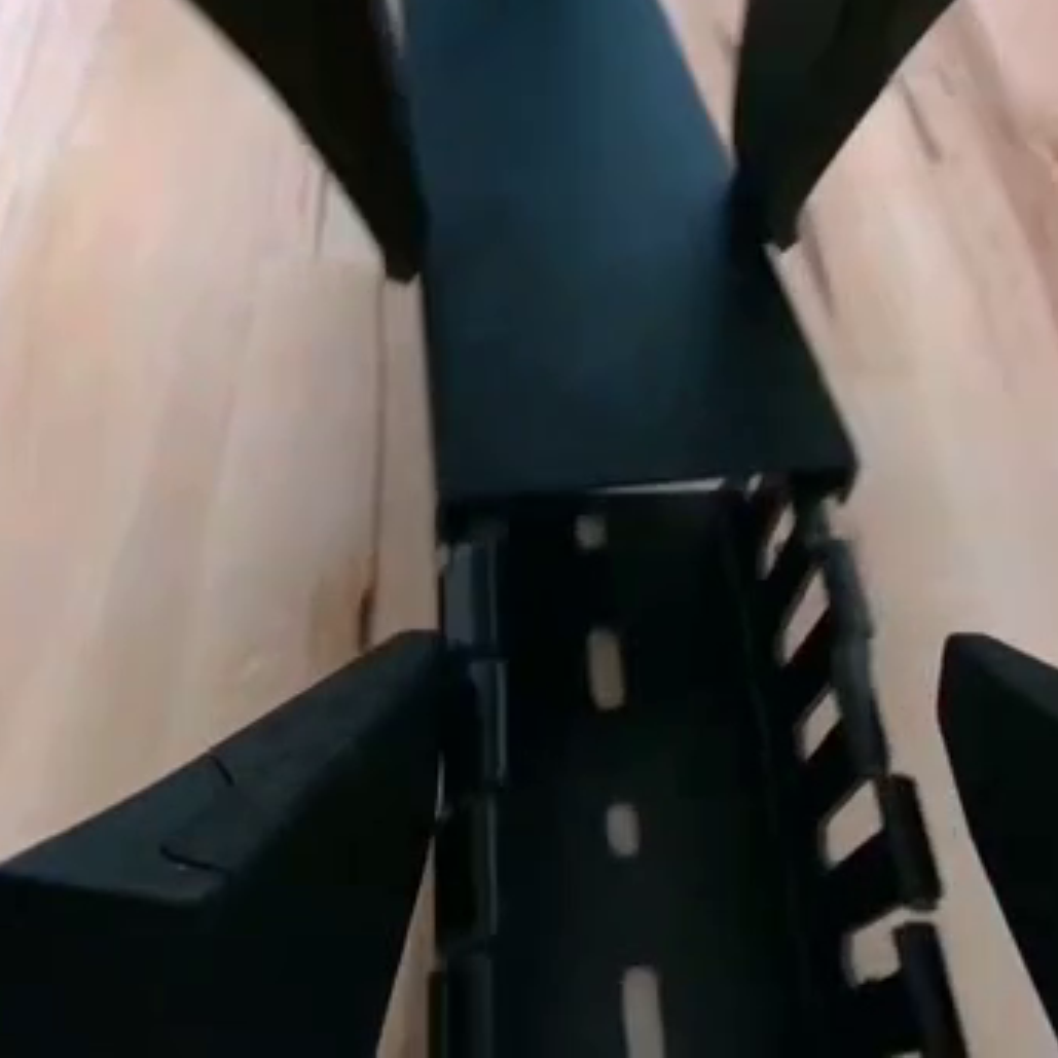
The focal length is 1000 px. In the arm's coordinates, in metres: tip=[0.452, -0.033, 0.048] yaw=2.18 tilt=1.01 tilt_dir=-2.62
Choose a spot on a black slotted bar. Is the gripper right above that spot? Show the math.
Black slotted bar: pixel (640, 781)
Going straight down, the gripper lands at: (662, 788)
Error right in the picture ≈ -0.003 m
Error up in the picture ≈ 0.001 m
Picture right, in the arm's axes = (cos(yaw), sin(yaw)) = (cos(2.18), sin(2.18)) = (-0.572, 0.820)
Picture up, in the arm's axes = (-sin(yaw), cos(yaw)) = (-0.820, -0.572)
Move = error right * picture right + error up * picture up = -0.003 * (-0.572, 0.820) + 0.001 * (-0.820, -0.572) = (0.001, -0.003) m
New position = tip + move = (0.452, -0.033) + (0.001, -0.003) = (0.453, -0.036) m
Distance to move = sqrt(0.001^2 + (-0.003)^2) = 0.003 m
Lined up (within 0.02 m)? 0.003 < 0.02, so yes
